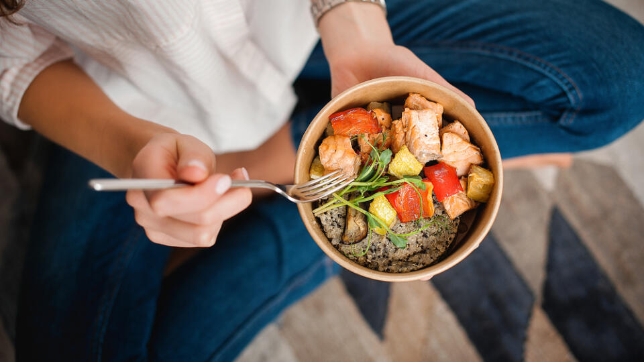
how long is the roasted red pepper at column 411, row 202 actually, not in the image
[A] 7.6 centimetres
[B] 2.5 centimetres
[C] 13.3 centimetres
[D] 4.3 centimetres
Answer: [D]
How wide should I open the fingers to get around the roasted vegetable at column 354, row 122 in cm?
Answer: 2.1 centimetres.
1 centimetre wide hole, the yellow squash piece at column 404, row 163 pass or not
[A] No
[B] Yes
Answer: [A]
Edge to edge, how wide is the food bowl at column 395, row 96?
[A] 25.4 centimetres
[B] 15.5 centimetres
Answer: [B]
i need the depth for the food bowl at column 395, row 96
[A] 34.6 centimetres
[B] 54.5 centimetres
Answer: [A]
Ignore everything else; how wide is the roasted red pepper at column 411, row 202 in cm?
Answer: 2.7 centimetres.
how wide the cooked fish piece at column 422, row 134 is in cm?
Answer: 2.5 centimetres.
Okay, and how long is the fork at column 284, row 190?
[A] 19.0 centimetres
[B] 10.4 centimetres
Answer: [A]
